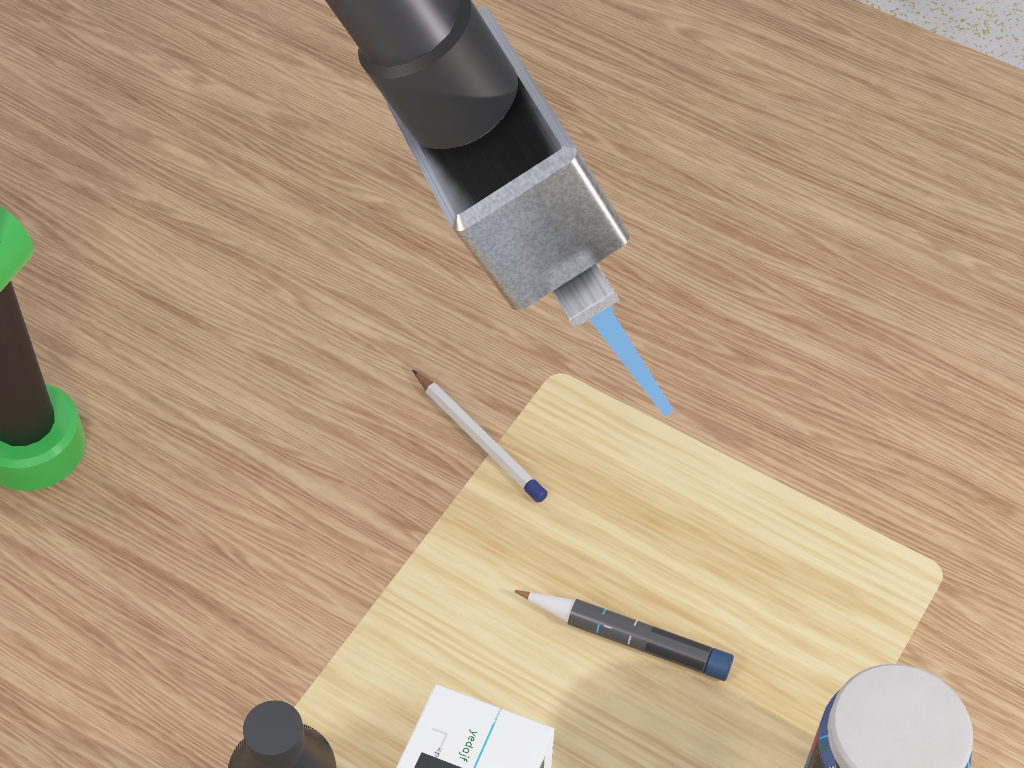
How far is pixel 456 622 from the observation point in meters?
1.132

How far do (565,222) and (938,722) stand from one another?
1.392 feet

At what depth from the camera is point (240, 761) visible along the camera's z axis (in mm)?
925

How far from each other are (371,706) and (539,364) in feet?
0.930

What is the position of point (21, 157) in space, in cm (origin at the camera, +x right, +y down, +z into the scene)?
(-37.3, -17.2, 136.2)

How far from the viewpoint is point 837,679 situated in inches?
43.83

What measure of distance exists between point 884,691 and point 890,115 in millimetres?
593

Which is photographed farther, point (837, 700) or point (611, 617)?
point (611, 617)

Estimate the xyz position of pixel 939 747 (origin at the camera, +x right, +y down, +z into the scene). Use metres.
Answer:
(0.224, 0.190, 0.936)

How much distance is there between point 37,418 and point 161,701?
20.2cm

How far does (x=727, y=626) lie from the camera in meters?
1.134

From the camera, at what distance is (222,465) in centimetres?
120.0

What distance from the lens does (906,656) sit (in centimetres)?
112.4

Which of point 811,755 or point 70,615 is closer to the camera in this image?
point 811,755

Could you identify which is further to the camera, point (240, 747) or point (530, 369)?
point (530, 369)

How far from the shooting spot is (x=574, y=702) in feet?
3.612

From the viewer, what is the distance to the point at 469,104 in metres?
0.648

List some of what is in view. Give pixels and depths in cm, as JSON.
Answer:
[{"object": "marker", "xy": [636, 634], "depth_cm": 111.1}]
